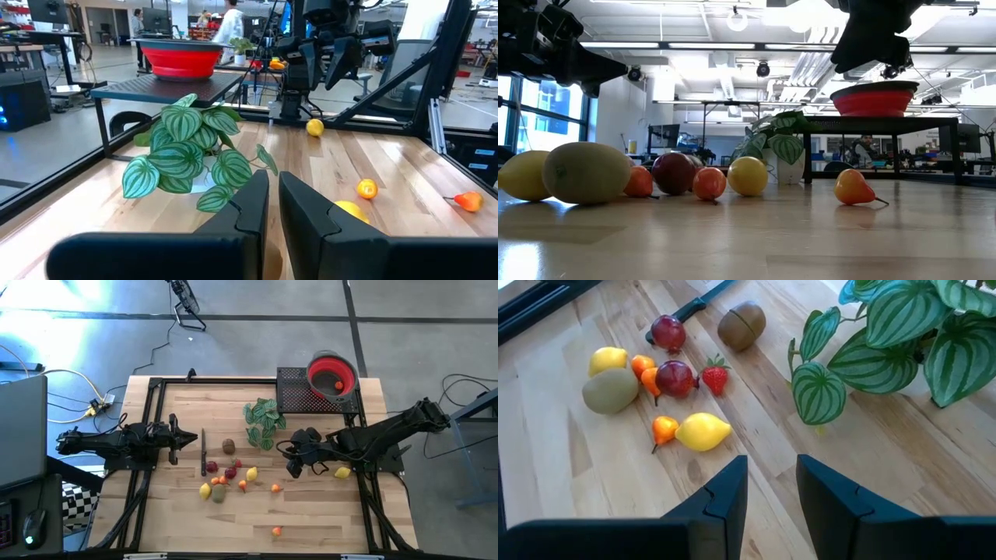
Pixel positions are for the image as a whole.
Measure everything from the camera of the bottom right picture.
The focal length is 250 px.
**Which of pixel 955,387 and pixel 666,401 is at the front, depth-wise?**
pixel 955,387

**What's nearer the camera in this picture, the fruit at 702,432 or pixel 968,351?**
pixel 968,351

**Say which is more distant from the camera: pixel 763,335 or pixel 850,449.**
pixel 763,335

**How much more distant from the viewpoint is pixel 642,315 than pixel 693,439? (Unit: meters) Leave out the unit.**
0.145

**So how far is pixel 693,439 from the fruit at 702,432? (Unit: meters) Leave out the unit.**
0.014

